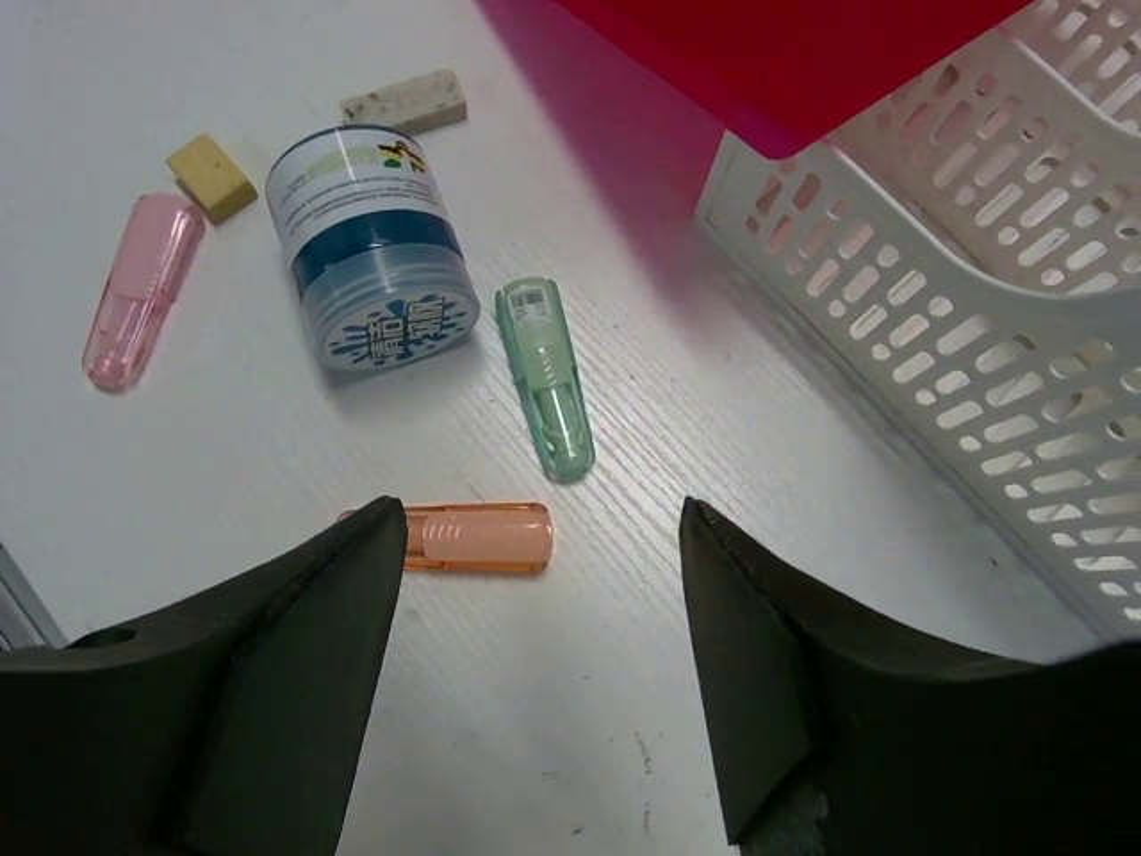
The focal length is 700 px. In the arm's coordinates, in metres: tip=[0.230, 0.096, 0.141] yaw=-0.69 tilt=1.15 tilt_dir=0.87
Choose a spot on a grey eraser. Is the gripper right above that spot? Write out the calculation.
Grey eraser: pixel (418, 106)
Spot straight below the gripper: (541, 565)
Gap right in the picture ≈ -0.059 m
Gap up in the picture ≈ 0.202 m
Picture right, in the arm's axes = (cos(yaw), sin(yaw)) = (cos(-0.69), sin(-0.69)) = (0.771, -0.637)
Picture up, in the arm's axes = (-sin(yaw), cos(yaw)) = (0.637, 0.771)
Move = gap right × picture right + gap up × picture up = -0.059 × (0.771, -0.637) + 0.202 × (0.637, 0.771) = (0.083, 0.193) m
Goal = tip + move = (0.230, 0.096) + (0.083, 0.193) = (0.313, 0.289) m
Distance to move = √(0.083² + 0.193²) = 0.210 m
Lined up (within 0.02 m)? 0.210 ≥ 0.02, so no
